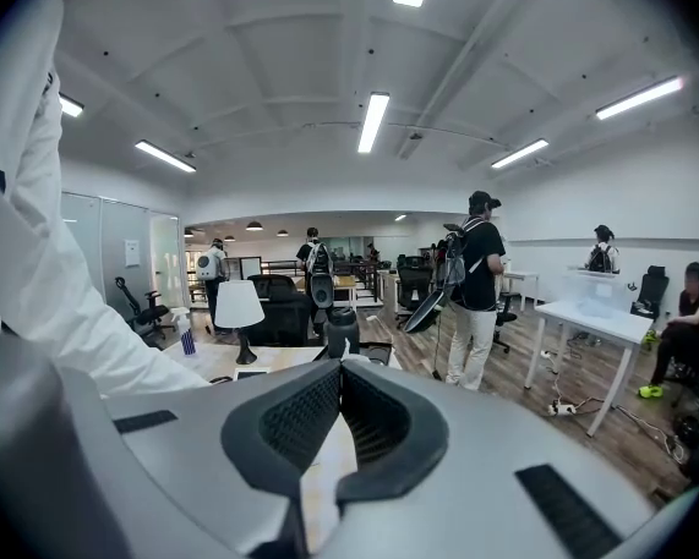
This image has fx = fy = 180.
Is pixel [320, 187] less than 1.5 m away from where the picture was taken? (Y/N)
N.
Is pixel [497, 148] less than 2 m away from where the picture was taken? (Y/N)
N.
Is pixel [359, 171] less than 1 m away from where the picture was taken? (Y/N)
N.
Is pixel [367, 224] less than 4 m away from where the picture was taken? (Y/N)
N.
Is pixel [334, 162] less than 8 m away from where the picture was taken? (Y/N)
Y.
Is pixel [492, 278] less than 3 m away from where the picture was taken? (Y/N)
Y.
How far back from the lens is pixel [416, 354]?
2.13 m.
